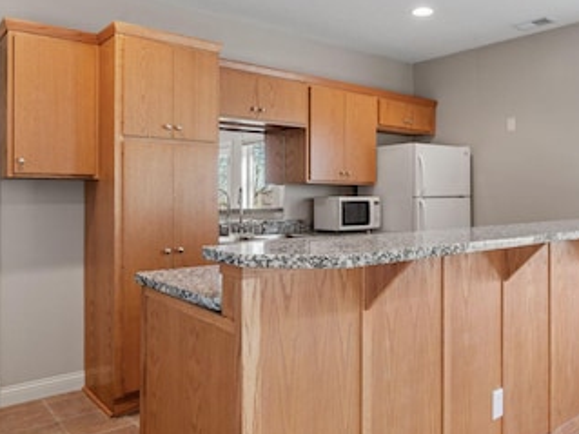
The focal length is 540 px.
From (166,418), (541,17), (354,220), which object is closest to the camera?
(166,418)

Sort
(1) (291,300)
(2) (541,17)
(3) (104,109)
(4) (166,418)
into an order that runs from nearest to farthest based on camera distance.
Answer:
(1) (291,300) → (4) (166,418) → (3) (104,109) → (2) (541,17)

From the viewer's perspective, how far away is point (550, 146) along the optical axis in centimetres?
424

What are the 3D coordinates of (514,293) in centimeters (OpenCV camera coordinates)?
(98, 33, 226)

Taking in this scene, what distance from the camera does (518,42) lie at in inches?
175

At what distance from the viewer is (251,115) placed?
415cm

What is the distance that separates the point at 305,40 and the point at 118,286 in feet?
8.86

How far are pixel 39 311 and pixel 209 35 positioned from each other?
2.25 metres

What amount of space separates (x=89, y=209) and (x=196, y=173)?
72 centimetres

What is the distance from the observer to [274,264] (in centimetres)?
133

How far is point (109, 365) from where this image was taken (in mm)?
3260

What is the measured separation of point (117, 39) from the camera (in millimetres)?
3129

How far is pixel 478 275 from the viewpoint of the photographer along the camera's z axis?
2.08 meters

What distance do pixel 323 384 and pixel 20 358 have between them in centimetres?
253

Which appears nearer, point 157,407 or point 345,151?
point 157,407

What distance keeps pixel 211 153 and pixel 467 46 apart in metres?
2.76

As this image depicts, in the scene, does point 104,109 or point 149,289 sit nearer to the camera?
point 149,289

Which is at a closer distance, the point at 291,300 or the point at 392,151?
the point at 291,300

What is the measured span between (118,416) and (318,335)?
6.78ft

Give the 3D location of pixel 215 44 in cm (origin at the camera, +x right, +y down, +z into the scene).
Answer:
(-46, -111, 344)

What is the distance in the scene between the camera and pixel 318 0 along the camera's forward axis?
3766 mm

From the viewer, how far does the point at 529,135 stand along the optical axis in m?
4.40

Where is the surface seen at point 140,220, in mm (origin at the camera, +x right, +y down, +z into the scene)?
(-854, 14, 3243)
